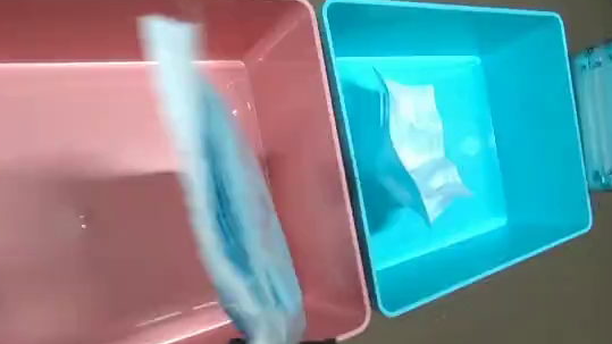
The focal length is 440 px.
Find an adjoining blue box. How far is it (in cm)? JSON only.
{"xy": [494, 64], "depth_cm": 53.9}
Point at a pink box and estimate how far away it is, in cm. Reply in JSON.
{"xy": [83, 311], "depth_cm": 31.0}
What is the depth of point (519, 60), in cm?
51.2
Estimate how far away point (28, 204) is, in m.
0.295
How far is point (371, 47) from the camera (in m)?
0.431
